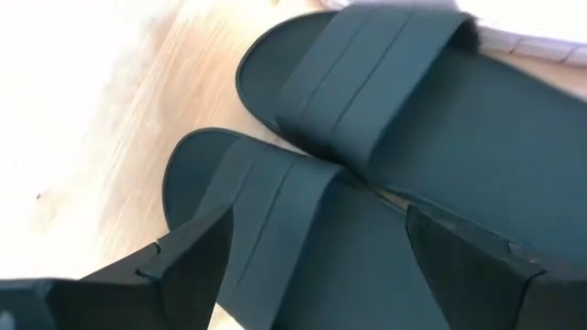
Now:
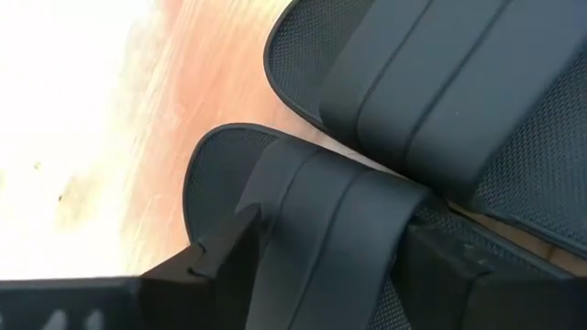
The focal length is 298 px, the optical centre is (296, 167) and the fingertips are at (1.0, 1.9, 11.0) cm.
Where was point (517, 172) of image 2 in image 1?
[400, 155]
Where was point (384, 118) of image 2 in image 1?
[317, 119]
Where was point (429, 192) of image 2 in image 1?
[342, 169]
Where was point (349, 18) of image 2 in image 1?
[301, 50]
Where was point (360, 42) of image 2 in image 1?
[304, 67]
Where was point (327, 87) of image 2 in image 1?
[282, 98]
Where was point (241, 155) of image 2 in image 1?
[211, 152]
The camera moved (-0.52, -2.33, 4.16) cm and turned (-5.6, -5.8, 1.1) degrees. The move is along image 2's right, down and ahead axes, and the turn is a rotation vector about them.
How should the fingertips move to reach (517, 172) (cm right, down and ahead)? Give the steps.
Match in image 1: (400, 155)
Lens distortion: small
Without the rotation = (400, 155) rotated by (5.6, 5.8, -1.1) degrees = (436, 122)
Disparity in x = 436 − 517 = -81 px
Pixels from centre = 436 − 296 = 140 px
Depth = (focal length × move right − pixels from centre × move ahead) / disparity = (298 × (-0.52) − 140 × 4.16) / (-81) = (-154.96 − 582.4) / (-81) = -737.36 / (-81) = 9.1 cm
Right of the camera ≈ 6.9 cm
Down from the camera ≈ 0.2 cm
Offset = (right, down, depth) − fingertips = (6.9, 0.2, 9.1) − (1.0, 1.9, 11.0) = (5.9, -1.7, -1.9) cm
Between the fingers? no
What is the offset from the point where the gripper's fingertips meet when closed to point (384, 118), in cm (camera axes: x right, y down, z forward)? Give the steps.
Match in image 1: (317, 119)
Lens distortion: small
Without the rotation = (317, 119) rotated by (5.6, 5.8, -1.1) degrees = (347, 87)
Disparity in x = 347 − 384 = -37 px
Pixels from centre = 347 − 296 = 51 px
Depth = (focal length × move right − pixels from centre × move ahead) / disparity = (298 × (-0.52) − 51 × 4.16) / (-37) = (-154.96 − 212.16) / (-37) = -367.12 / (-37) = 9.9 cm
Right of the camera = (x − centre x) × depth / focal length = (384 − 296) × 9.9 / 298 = 2.9 cm
Down from the camera = (y − centre y) × depth / focal length = (118 − 167) × 9.9 / 298 = -1.6 cm
Offset = (right, down, depth) − fingertips = (2.9, -1.6, 9.9) − (1.0, 1.9, 11.0) = (1.9, -3.5, -1.1) cm
Between the fingers? no
